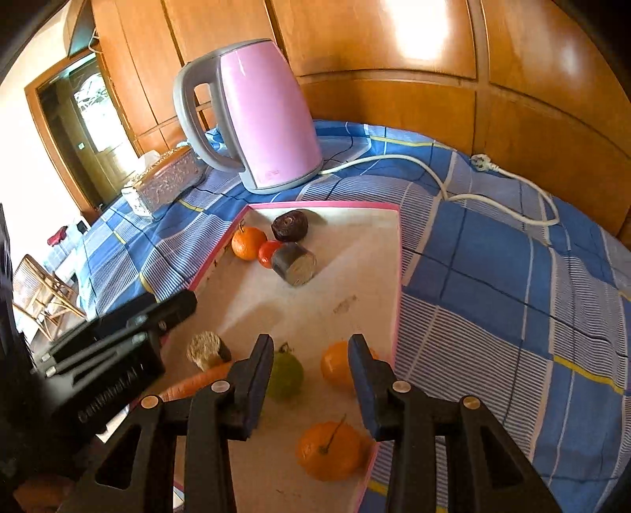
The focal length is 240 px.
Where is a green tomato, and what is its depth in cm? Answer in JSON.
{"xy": [288, 375], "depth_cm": 15.0}
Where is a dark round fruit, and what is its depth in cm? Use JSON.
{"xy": [290, 227], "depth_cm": 25.4}
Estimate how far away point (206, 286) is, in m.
0.23
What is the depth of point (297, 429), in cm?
14.4
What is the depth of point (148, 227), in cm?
41.4
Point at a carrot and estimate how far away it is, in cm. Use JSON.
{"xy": [187, 387], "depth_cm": 15.0}
